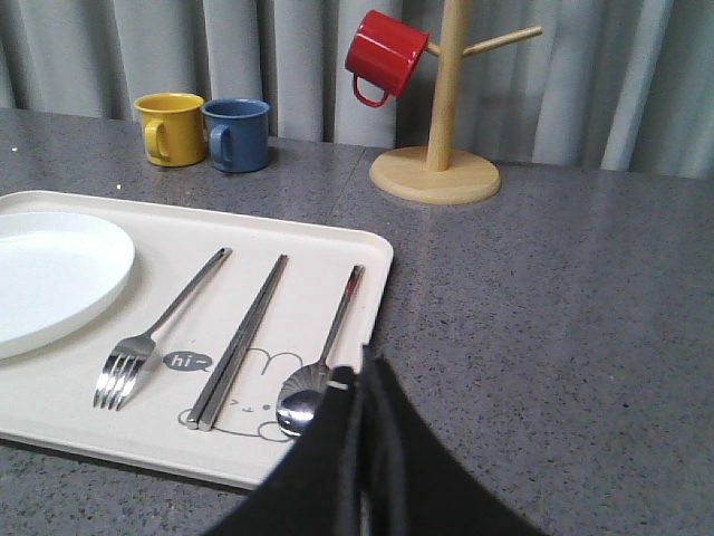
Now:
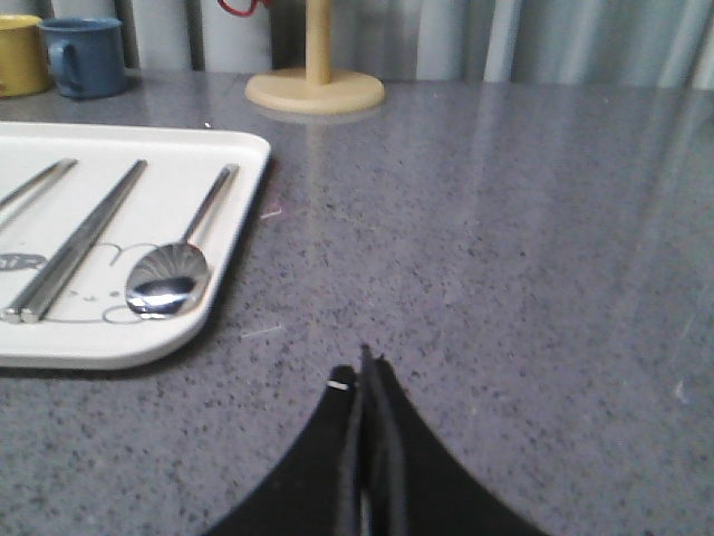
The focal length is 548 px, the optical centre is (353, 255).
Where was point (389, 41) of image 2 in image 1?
[509, 124]
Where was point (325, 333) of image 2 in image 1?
hidden
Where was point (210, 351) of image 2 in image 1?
hidden
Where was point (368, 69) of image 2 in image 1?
[485, 151]
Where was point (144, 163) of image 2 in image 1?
[286, 258]
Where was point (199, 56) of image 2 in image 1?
[329, 127]
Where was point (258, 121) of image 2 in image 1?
[381, 210]
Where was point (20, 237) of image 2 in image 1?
[191, 333]
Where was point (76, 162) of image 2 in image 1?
[231, 252]
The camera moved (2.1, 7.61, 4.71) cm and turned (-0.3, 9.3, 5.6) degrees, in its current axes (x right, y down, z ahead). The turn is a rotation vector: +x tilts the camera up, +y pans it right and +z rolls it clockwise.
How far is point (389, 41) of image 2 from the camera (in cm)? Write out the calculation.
Same point in image 1: (509, 124)
Lens distortion: small
Without the rotation = (509, 124) rotated by (0.3, -9.3, -5.6) degrees = (403, 115)
Disparity in y = 115 - 41 = 74 px
Pixels from centre = 115 - 255 = -140 px
Depth = (focal length * move down - pixels from centre * move ahead) / disparity = (548 * 7.61 - (-140) * 4.71) / 74 = (4170.28 - (-659.4)) / 74 = 4829.68 / 74 = 65.3 cm
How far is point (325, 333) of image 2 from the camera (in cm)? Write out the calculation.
Same point in image 1: hidden, so can't triangulate
Depth ≈ 24.7 cm
